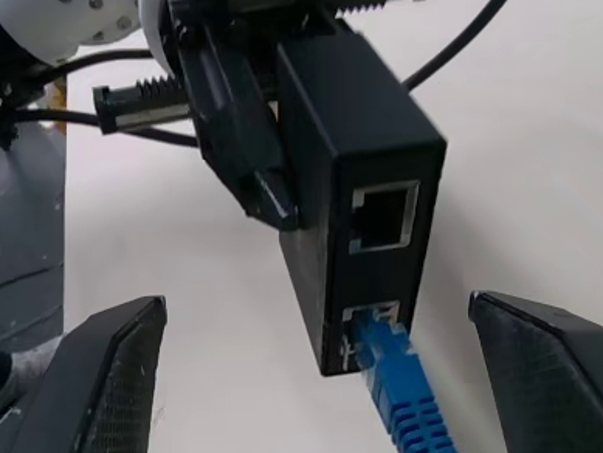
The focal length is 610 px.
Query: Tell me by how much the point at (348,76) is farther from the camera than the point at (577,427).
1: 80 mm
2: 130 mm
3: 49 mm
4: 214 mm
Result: 3
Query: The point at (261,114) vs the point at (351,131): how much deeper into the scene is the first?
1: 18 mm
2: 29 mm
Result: 2
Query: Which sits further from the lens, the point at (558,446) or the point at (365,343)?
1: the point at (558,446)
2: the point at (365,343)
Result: 2
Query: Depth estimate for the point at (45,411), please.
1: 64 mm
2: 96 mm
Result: 1
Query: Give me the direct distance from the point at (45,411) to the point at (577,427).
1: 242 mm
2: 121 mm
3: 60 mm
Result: 3
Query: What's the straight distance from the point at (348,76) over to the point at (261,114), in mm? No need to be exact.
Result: 23 mm
